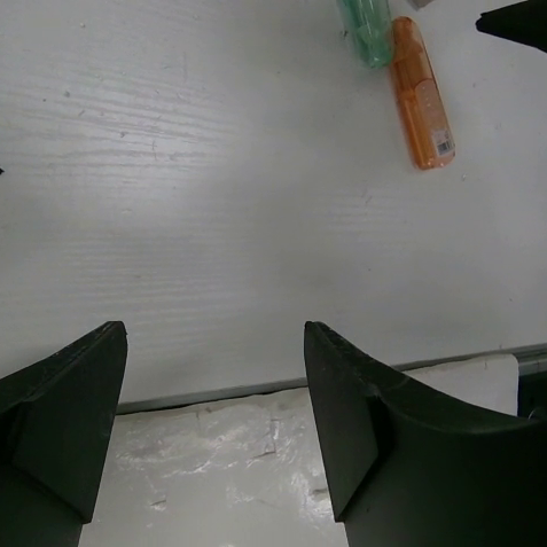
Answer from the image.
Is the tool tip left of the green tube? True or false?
True

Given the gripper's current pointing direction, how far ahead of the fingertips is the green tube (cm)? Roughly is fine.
Something like 17 cm.

